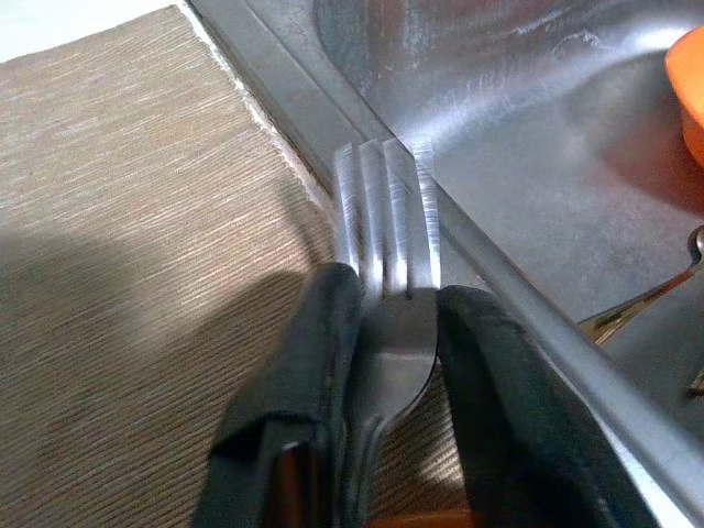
Which of the two, the spot at pixel 431,347 or the spot at pixel 587,259, is further from the camera?

The spot at pixel 587,259

Which of the two, the spot at pixel 48,425 or the spot at pixel 669,209, is further from the camera?

The spot at pixel 669,209

Which of the two, the spot at pixel 441,19 or the spot at pixel 315,336, is further from the camera?

The spot at pixel 441,19

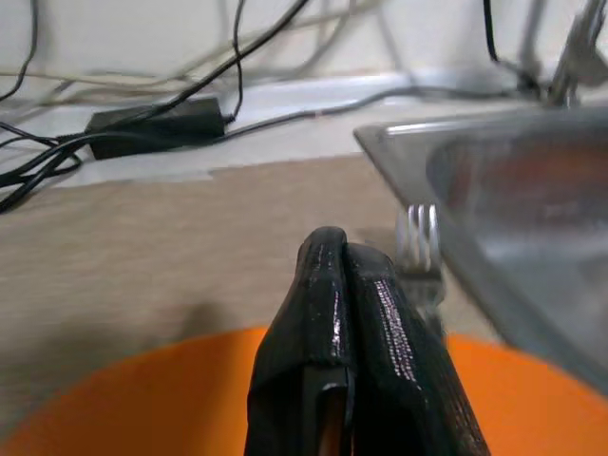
Which of the two, the spot at pixel 308,141 or the spot at pixel 180,240, is further from the camera?

The spot at pixel 308,141

